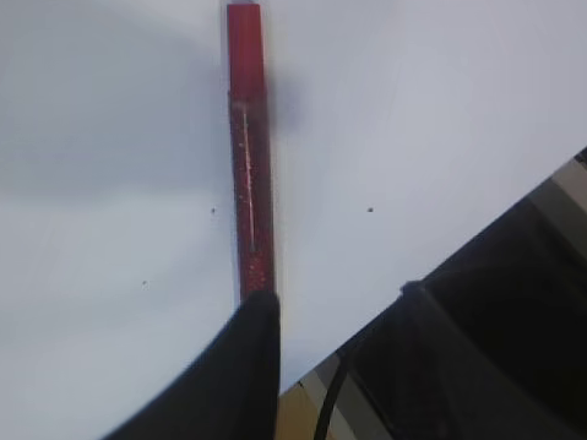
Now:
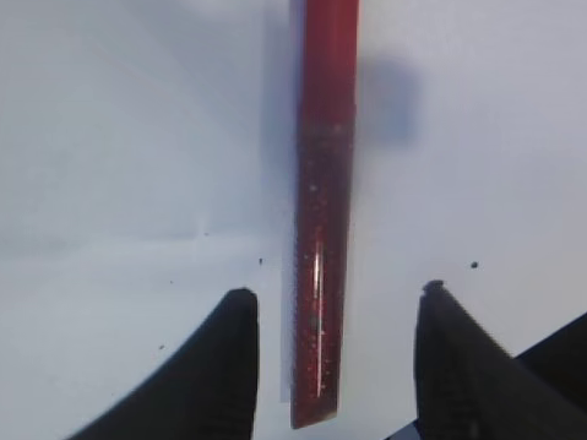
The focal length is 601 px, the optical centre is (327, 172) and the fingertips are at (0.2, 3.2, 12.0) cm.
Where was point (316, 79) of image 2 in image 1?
[237, 72]
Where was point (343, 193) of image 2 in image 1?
[264, 149]
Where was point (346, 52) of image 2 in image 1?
[254, 53]
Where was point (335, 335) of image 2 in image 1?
[268, 256]
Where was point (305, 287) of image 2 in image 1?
[243, 220]
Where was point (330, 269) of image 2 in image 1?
[259, 202]
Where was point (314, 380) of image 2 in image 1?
[255, 292]
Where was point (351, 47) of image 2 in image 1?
[257, 50]
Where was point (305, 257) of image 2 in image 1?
[241, 198]
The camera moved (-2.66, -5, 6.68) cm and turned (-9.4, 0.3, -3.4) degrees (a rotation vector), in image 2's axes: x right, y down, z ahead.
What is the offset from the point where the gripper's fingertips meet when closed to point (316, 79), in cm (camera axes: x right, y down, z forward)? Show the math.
Match in image 1: (237, 72)
Lens distortion: small
Without the rotation = (237, 72) rotated by (9.4, -0.3, 3.4) degrees = (239, -39)
Parallax in y = -39 − 79 = -118 px
Pixels from centre = -39 − 172 = -211 px
Depth = (focal length × move down − pixels from centre × move ahead) / parallax = (601 × (-5) − (-211) × 6.68) / (-118) = (-3005 − (-1409.48)) / (-118) = -1595.52 / (-118) = 13.5 cm
Right of the camera = (x − centre x) × depth / focal length = (316 − 327) × 13.5 / 601 = -0.2 cm
Down from the camera = (y − centre y) × depth / focal length = (79 − 172) × 13.5 / 601 = -2.1 cm
From the fingertips = (right, down, depth) − fingertips = (-0.2, -2.1, 13.5) − (0.2, 3.2, 12.0) = (-0.4, -5.3, 1.5) cm
If I closed now, would that point be between the fingertips? no
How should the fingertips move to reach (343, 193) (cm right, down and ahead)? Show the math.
Match in image 1: (264, 149)
Lens distortion: small
Without the rotation = (264, 149) rotated by (9.4, -0.3, 3.4) degrees = (264, 45)
Parallax in y = 45 − 193 = -148 px
Pixels from centre = 45 − 172 = -127 px
Depth = (focal length × move down − pixels from centre × move ahead) / parallax = (601 × (-5) − (-127) × 6.68) / (-148) = (-3005 − (-848.36)) / (-148) = -2156.64 / (-148) = 14.6 cm
Right of the camera = (x − centre x) × depth / focal length = (343 − 327) × 14.6 / 601 = 0.4 cm
Down from the camera = (y − centre y) × depth / focal length = (193 − 172) × 14.6 / 601 = 0.5 cm
From the fingertips = (right, down, depth) − fingertips = (0.4, 0.5, 14.6) − (0.2, 3.2, 12.0) = (0.2, -2.7, 2.6) cm
If I closed now, would that point be between the fingertips? no
